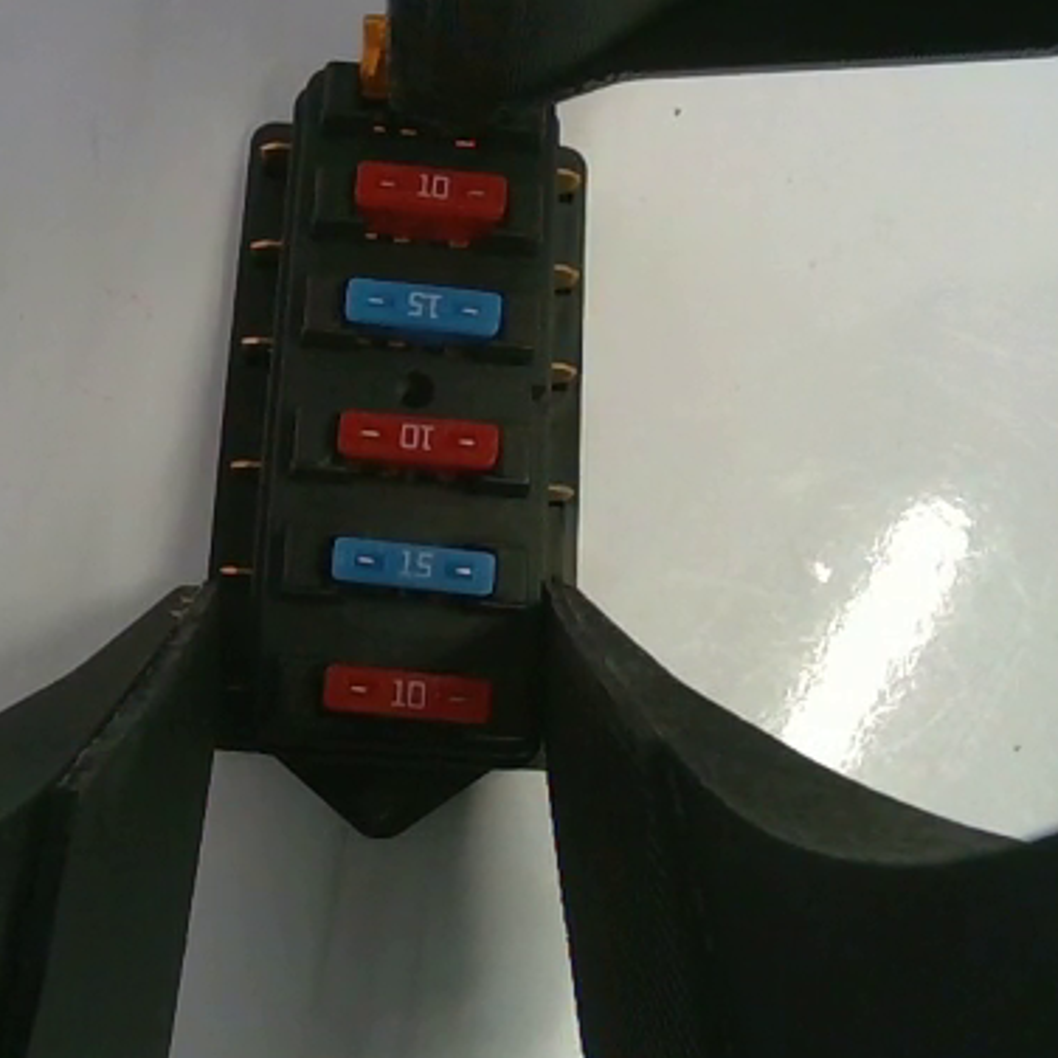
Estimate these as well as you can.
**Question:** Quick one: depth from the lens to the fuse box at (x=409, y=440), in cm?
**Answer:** 13.8 cm

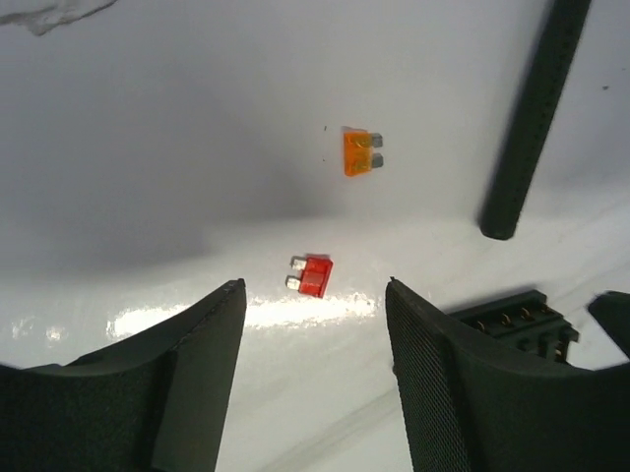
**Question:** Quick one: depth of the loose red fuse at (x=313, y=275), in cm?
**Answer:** 18.3 cm

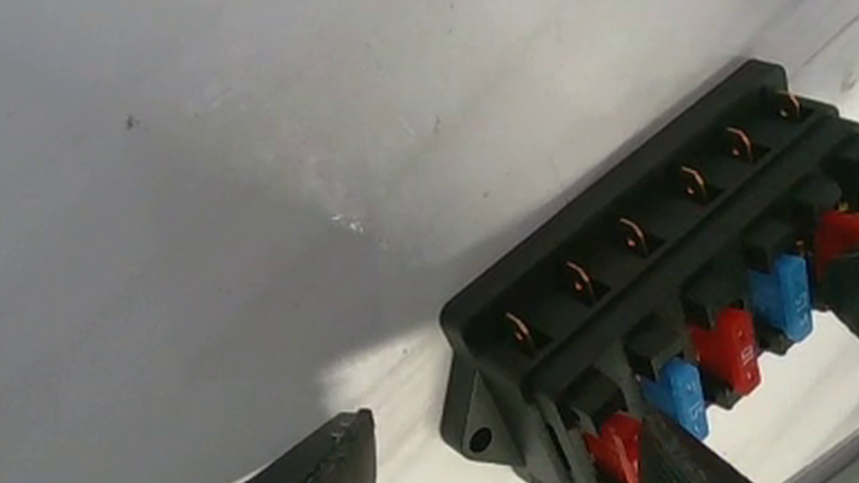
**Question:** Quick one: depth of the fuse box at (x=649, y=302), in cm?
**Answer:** 15.8 cm

